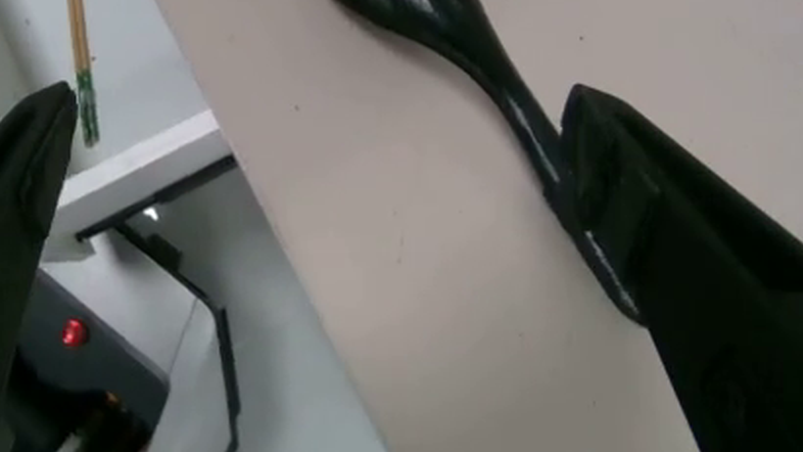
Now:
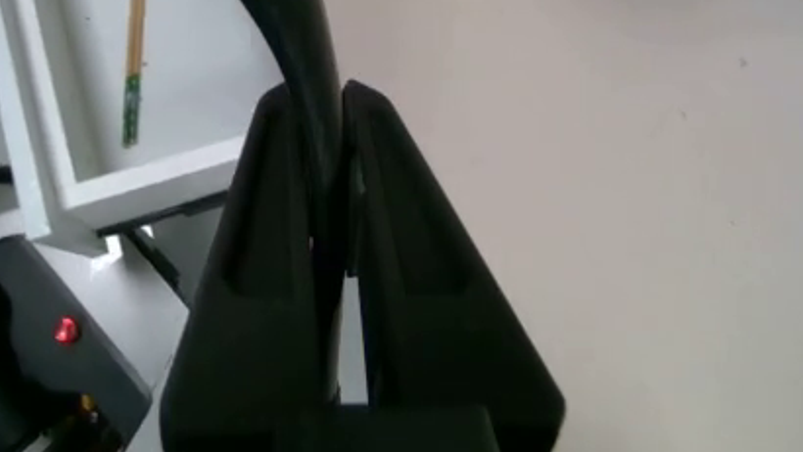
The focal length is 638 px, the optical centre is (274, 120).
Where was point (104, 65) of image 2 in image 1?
[52, 66]
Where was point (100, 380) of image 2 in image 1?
[116, 374]
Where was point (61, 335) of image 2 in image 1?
[69, 337]
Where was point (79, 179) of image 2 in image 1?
hidden
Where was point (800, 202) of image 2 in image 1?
[716, 107]
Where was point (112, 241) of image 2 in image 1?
[97, 241]
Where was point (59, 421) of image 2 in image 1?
[88, 418]
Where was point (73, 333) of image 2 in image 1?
[81, 334]
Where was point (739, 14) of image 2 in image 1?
out of view
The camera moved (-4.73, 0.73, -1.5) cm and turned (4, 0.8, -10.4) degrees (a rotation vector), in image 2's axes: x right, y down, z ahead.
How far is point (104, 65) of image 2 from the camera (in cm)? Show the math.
Match in image 1: (52, 66)
Lens distortion: small
Without the rotation = (52, 66) rotated by (-4, -0.8, 10.4) degrees = (53, 70)
Disparity in x = 53 − 104 = -51 px
Pixels from centre = 53 − 274 = -221 px
Depth = (focal length × move right − pixels from centre × move ahead) ÷ disparity = (638 × (-4.73) − (-221) × (-1.5)) ÷ (-51) = (-3017.74 − 331.5) ÷ (-51) = -3349.24 ÷ (-51) = 65.7 cm
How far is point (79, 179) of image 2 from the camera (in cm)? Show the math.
Match in image 1: hidden, so can't triangulate
Depth by eye ≈ 49.9 cm
